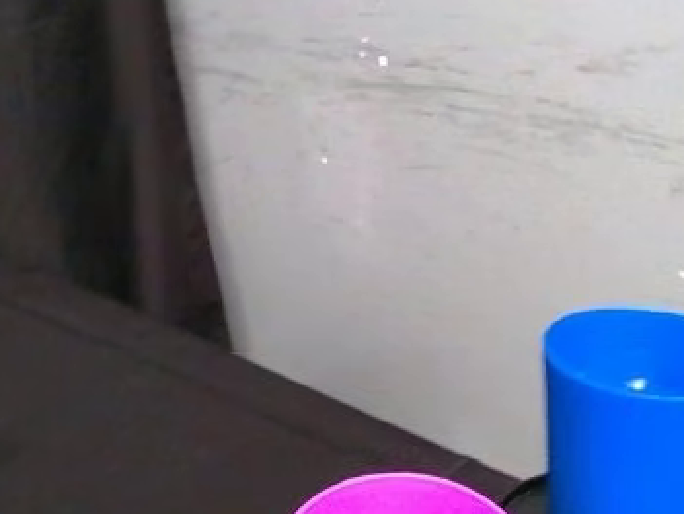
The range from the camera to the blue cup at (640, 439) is 0.22 m.
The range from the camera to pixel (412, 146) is 0.78 m.
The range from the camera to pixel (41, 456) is 0.48 m.
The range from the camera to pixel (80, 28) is 0.83 m.
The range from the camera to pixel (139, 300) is 0.94 m.
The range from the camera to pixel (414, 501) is 0.16 m.
